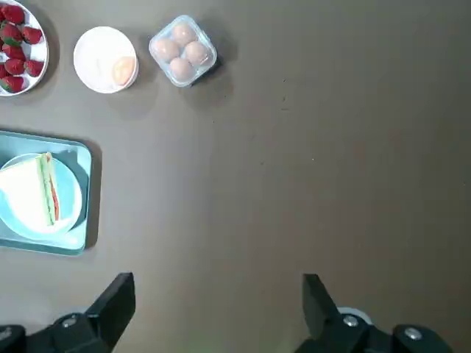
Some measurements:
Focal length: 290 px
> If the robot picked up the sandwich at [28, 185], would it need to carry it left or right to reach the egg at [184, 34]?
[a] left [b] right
b
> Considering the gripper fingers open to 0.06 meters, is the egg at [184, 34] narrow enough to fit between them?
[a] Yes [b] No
a
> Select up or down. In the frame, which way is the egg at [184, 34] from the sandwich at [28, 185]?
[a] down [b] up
b
